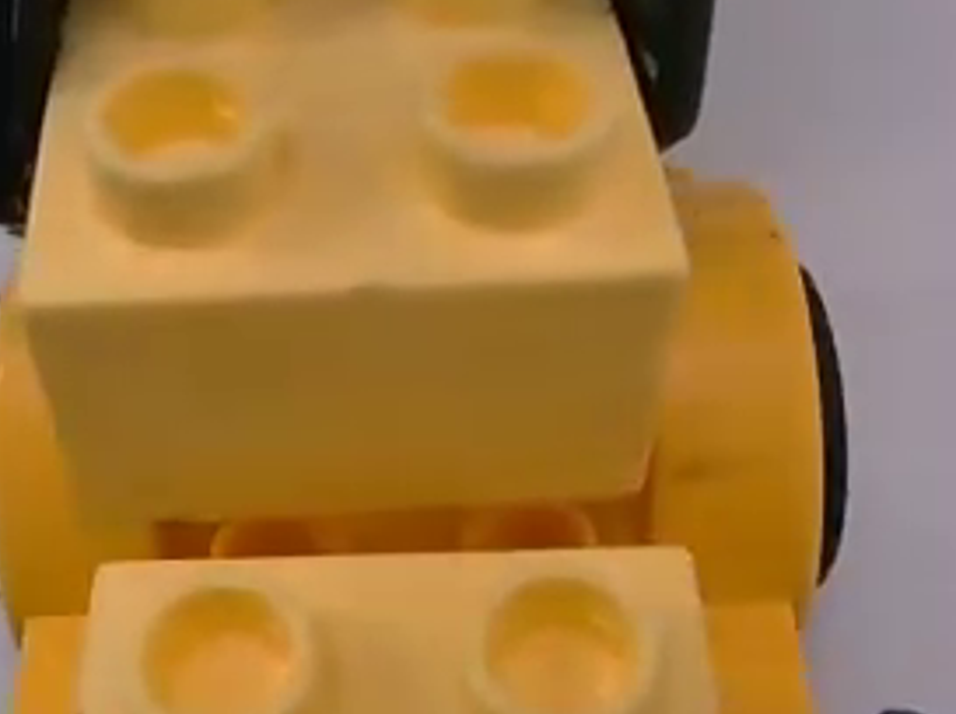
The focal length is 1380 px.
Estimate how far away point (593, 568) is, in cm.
7.2
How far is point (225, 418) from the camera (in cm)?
7.6
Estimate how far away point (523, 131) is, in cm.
7.6
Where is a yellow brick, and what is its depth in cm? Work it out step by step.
Position in the image: (355, 260)
Opposite edges: (29, 212), (662, 186)
Apparent size = sqrt((662 - 29)^2 + (212 - 186)^2) = 634 px
True size: about 3.3 cm
Distance = focal length * true size / apparent size = 1380 * 3.3 / 634 = 7.2 cm
